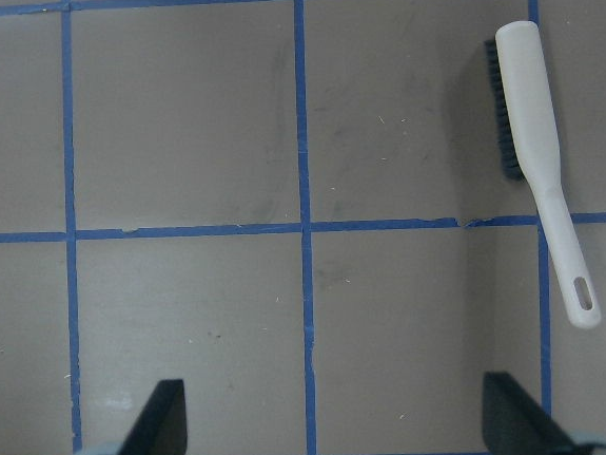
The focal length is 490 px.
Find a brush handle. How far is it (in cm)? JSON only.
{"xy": [573, 278], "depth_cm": 40.8}
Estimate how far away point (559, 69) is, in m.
0.487
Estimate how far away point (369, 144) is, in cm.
49.5
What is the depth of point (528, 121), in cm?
43.7
